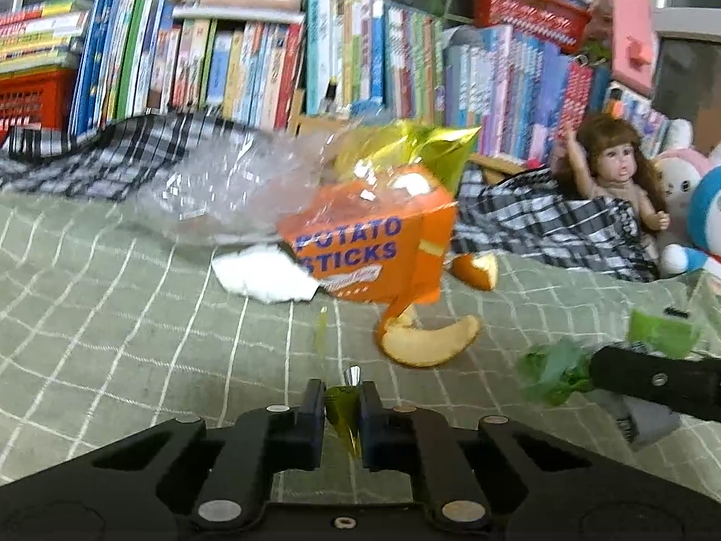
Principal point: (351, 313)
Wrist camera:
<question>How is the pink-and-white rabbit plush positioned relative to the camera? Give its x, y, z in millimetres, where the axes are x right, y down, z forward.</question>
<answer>[541, -185, 480]</answer>
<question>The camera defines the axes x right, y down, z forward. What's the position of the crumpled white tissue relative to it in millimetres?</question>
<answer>[-49, -10, 255]</answer>
